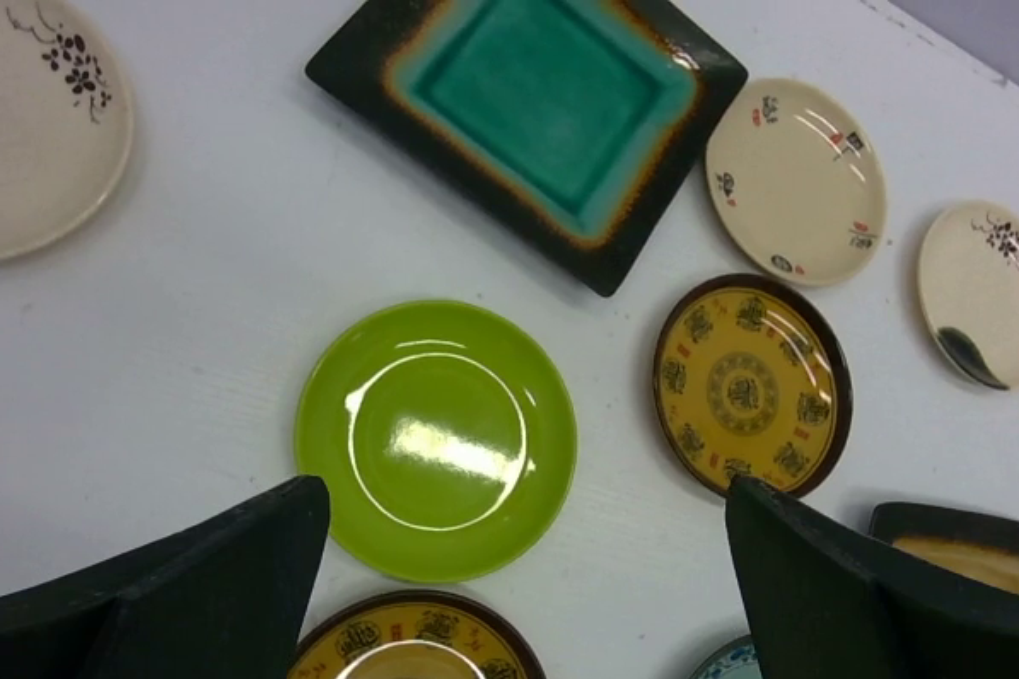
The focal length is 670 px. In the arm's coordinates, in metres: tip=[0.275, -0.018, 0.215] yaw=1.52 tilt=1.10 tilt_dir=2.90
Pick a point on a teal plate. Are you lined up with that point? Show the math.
Teal plate: at (570, 111)
Going straight down, the gripper lands at: (403, 518)
Error right in the picture ≈ 0.091 m
Error up in the picture ≈ 0.250 m
Picture right, in the arm's axes = (cos(yaw), sin(yaw)) = (cos(1.52), sin(1.52)) = (0.051, 0.999)
Picture up, in the arm's axes = (-sin(yaw), cos(yaw)) = (-0.999, 0.051)
Move = error right × picture right + error up × picture up = 0.091 × (0.051, 0.999) + 0.250 × (-0.999, 0.051) = (-0.245, 0.104) m
New position = tip + move = (0.275, -0.018) + (-0.245, 0.104) = (0.030, 0.086) m
Distance to move = √((-0.245)² + 0.104²) = 0.266 m
Lined up (within 0.02 m)? 0.266 ≥ 0.02, so no
